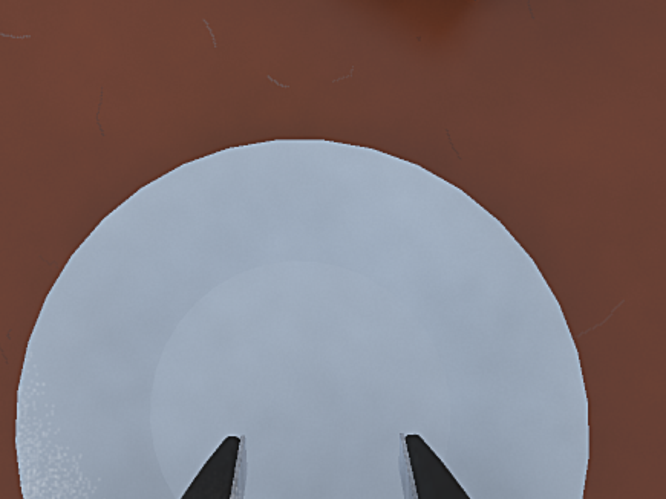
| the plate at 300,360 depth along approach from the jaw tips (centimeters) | 2.8 |
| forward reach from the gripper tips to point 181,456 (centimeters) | 1.7 |
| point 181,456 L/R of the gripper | left |
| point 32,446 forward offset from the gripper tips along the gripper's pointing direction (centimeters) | 0.6 |
